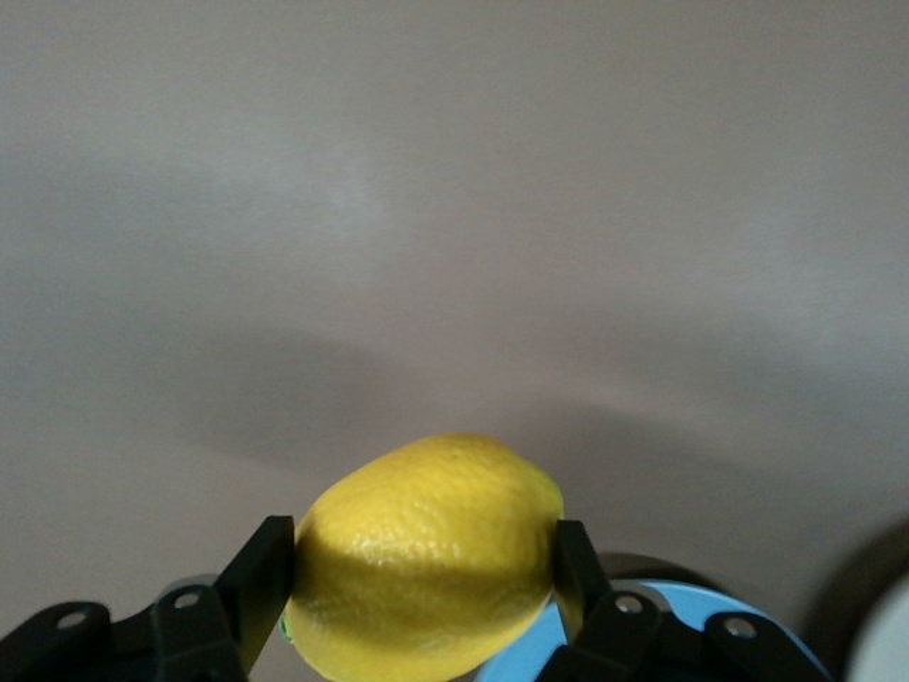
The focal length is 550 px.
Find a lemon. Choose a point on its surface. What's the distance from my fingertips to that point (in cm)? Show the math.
Where the fingertips would meet: pixel (424, 555), depth ≈ 16.4 cm
Lemon: pixel (426, 561), depth ≈ 12.6 cm
Forward = object depth - fingertip depth = 12.6 - 16.4 = -3.8 cm
Right of the fingertips ≈ 0.3 cm
Down from the fingertips ≈ -1.3 cm
Distance = sqrt(forward^2 + right^2 + down^2) = sqrt((-3.8)^2 + 0.3^2 + (-1.3)^2) = 4.0 cm
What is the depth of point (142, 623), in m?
0.109
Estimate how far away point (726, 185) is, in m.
0.271
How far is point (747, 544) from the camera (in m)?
0.297
